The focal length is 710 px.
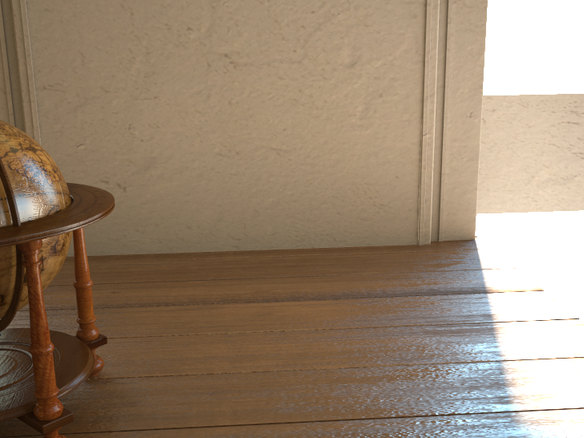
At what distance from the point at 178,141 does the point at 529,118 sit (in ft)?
11.1

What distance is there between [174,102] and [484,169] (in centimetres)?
311

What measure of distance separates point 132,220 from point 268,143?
49.2 inches

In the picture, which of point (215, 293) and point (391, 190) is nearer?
point (215, 293)

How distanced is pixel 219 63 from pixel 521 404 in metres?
3.40

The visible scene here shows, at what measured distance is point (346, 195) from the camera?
5792mm

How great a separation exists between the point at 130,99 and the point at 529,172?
12.6 feet

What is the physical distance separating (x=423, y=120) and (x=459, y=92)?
386 mm

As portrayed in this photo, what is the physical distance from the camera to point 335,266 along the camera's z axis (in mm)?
5376

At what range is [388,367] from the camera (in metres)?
3.70

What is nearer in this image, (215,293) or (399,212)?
(215,293)

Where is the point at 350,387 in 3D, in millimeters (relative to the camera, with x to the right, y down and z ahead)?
(289, 828, 3475)

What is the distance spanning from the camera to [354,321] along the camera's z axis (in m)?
4.31

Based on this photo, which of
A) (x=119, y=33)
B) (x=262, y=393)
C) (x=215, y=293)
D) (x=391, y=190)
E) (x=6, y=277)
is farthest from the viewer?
(x=391, y=190)

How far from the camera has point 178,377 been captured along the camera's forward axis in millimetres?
3610

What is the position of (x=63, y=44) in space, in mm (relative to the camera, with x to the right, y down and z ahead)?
(-1714, -1309, 5352)

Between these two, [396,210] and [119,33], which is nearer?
[119,33]

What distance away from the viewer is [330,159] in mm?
5710

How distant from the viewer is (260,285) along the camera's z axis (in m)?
4.99

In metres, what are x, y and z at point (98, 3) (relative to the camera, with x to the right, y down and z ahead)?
(-1.44, -1.60, 5.30)

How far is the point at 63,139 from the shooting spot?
18.1 feet

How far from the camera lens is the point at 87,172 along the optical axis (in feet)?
18.3

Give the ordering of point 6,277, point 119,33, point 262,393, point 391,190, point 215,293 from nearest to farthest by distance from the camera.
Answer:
1. point 6,277
2. point 262,393
3. point 215,293
4. point 119,33
5. point 391,190
